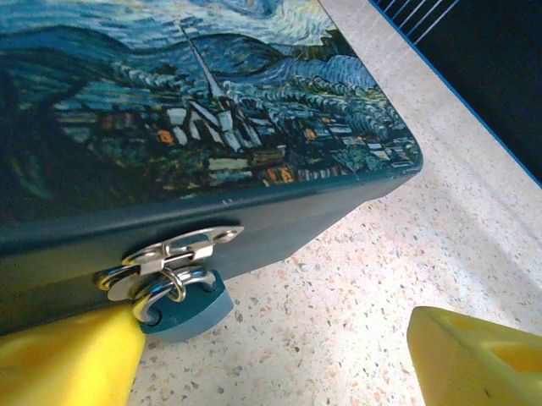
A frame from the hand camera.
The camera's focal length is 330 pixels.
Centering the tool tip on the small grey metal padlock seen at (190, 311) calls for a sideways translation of 2.4 centimetres left.
